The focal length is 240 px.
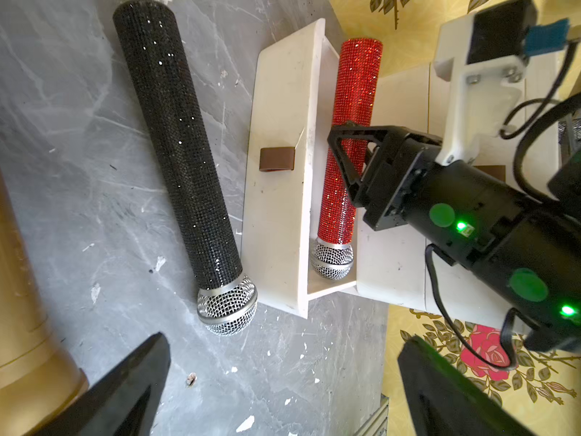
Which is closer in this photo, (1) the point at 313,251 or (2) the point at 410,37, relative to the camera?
(1) the point at 313,251

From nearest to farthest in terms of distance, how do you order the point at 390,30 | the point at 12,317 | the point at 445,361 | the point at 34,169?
the point at 445,361 < the point at 12,317 < the point at 34,169 < the point at 390,30

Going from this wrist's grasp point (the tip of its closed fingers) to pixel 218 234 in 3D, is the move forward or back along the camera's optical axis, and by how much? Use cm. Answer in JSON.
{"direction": "forward", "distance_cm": 9.3}

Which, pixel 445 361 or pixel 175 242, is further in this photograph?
pixel 175 242

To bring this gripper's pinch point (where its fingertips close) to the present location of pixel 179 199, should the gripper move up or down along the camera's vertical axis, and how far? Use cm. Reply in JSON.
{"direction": "up", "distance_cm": 6.1}

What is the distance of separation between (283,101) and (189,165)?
11.5 centimetres

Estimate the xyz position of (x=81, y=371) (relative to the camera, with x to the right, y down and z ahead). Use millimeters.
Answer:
(-115, 79, 131)

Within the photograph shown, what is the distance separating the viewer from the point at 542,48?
117mm

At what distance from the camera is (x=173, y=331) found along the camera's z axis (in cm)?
20.0

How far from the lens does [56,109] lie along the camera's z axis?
0.136m

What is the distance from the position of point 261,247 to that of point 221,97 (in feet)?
0.473

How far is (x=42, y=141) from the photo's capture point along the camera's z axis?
0.433 ft

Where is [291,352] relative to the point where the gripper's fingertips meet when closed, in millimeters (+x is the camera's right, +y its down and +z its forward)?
(4, 124, 242)

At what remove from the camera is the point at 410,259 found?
28.1 centimetres

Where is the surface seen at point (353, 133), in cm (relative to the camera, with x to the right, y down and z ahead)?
(5.0, -6.4, 19.7)

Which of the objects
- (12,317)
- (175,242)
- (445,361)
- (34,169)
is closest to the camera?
(445,361)

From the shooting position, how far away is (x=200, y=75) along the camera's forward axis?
0.699 ft

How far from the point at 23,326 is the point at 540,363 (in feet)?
2.917

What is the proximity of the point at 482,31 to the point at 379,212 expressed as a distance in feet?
0.346

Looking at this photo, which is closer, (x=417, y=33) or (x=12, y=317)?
(x=12, y=317)

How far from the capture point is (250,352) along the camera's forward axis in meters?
0.274

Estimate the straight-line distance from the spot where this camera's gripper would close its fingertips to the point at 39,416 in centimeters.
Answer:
11.4

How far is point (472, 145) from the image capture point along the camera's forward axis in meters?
0.152

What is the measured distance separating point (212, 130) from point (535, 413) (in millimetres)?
877

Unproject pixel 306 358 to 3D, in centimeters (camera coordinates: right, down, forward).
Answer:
(2.3, 19.7, 37.1)

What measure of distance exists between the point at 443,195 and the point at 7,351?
237 millimetres

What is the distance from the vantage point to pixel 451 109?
0.145m
